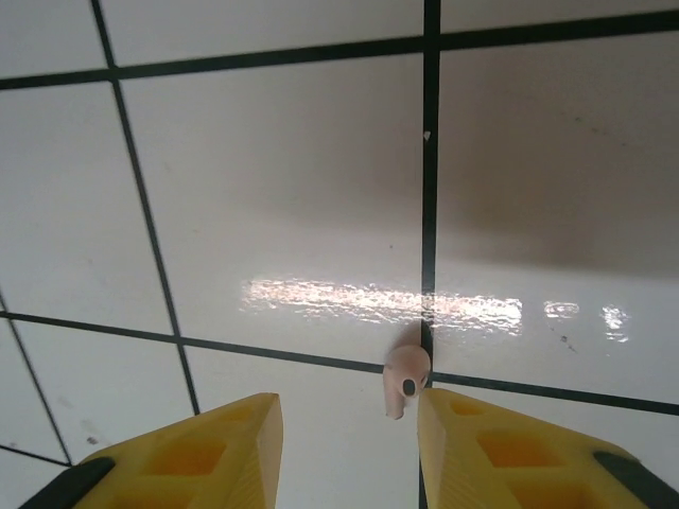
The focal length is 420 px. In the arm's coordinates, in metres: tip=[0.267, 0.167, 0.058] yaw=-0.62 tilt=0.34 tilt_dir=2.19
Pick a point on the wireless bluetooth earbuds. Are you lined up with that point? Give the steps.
Wireless bluetooth earbuds: at (406, 380)
Spot straight below the gripper: (393, 316)
Gap right in the image ≈ 0.007 m
Gap up in the image ≈ -0.012 m
Image right, in the arm's axes = (cos(yaw), sin(yaw)) = (cos(-0.62), sin(-0.62)) = (0.814, -0.581)
Image up, in the arm's axes = (-sin(yaw), cos(yaw)) = (0.581, 0.814)
Move = gap right · image right + gap up · image up = 0.007 · (0.814, -0.581) + (-0.012) · (0.581, 0.814) = (-0.001, -0.014) m
Target = tip + move = (0.267, 0.167) + (-0.001, -0.014) = (0.266, 0.153) m
Length of the move = √((-0.001)² + (-0.014)²) = 0.014 m
Lined up (within 0.02 m)? 0.014 < 0.02, so yes
